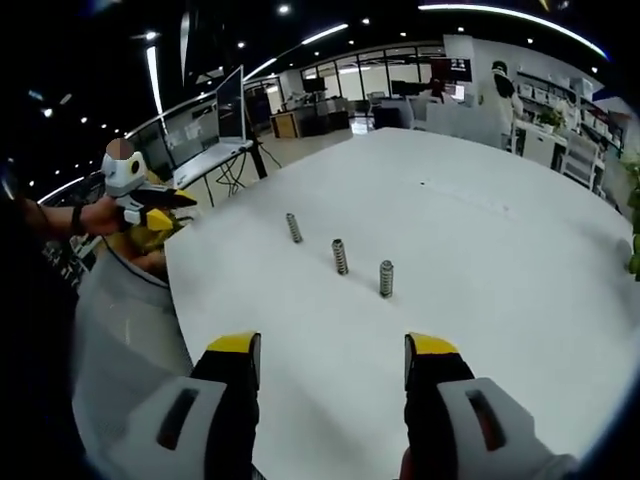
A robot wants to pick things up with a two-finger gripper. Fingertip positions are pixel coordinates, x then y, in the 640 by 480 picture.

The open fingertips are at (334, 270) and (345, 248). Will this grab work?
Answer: Yes

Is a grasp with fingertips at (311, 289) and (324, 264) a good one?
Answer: No

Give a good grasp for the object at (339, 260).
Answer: [[331, 273], [349, 245]]

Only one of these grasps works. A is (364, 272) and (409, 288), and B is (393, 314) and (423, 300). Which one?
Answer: A

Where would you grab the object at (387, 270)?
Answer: [[371, 286], [400, 274]]

